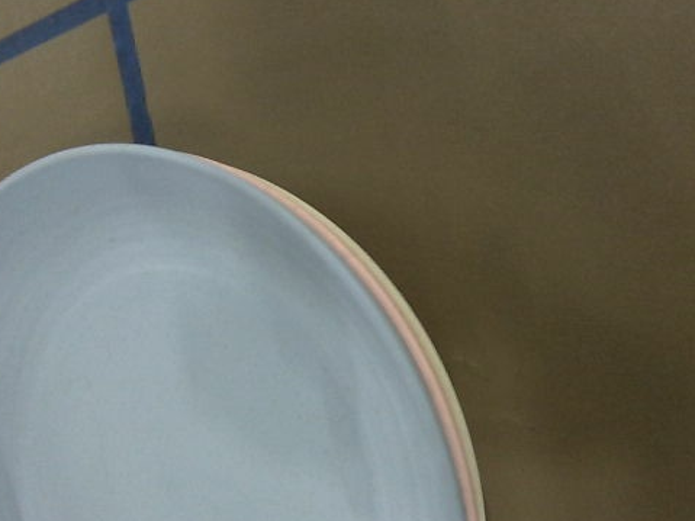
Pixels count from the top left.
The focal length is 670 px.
If I'm looking through this camera, how far away is the light blue plate at pixel (171, 408)? A rough figure will do.
About 237 mm

